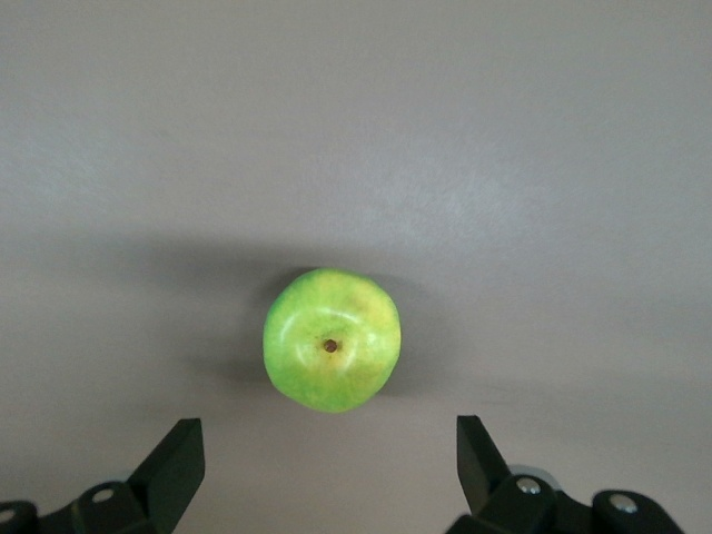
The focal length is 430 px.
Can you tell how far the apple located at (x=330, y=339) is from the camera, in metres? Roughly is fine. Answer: 0.22
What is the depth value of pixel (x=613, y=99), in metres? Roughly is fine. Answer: 0.27
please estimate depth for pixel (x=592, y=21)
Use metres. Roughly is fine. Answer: 0.27
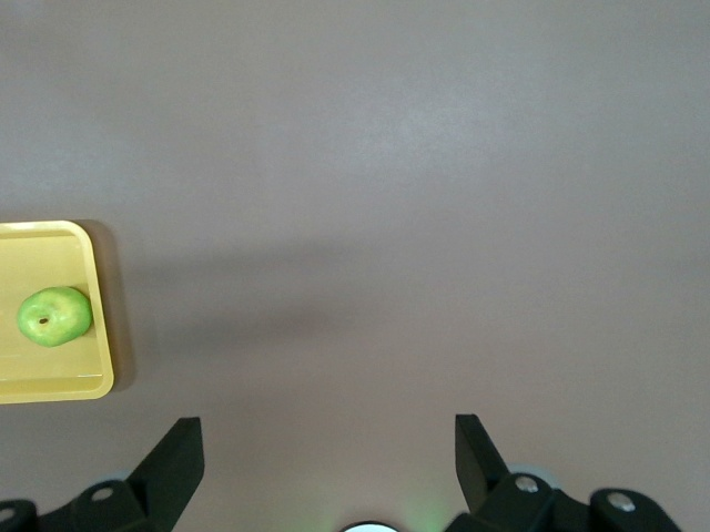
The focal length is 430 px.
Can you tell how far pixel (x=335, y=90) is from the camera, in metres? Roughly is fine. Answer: 0.57
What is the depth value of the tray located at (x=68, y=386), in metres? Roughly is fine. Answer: 0.63
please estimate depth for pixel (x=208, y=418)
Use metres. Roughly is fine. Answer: 0.67
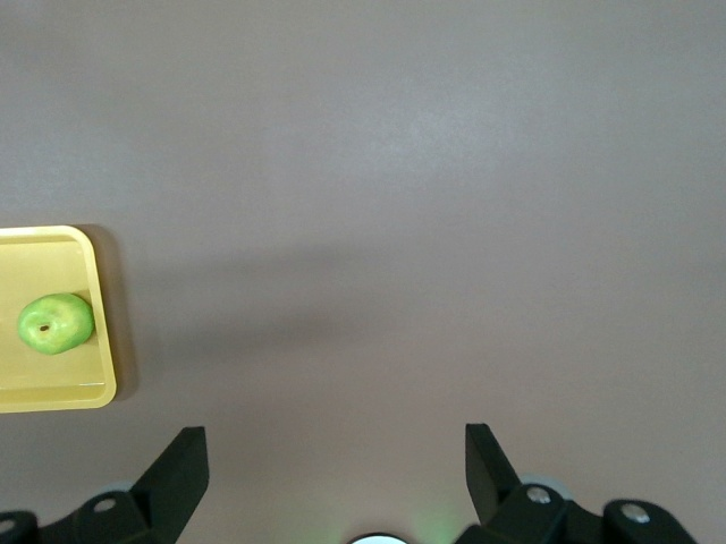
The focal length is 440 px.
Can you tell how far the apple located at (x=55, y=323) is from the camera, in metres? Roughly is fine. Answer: 0.56
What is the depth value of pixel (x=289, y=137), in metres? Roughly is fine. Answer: 0.58
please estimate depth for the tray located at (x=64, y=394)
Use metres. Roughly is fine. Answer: 0.63
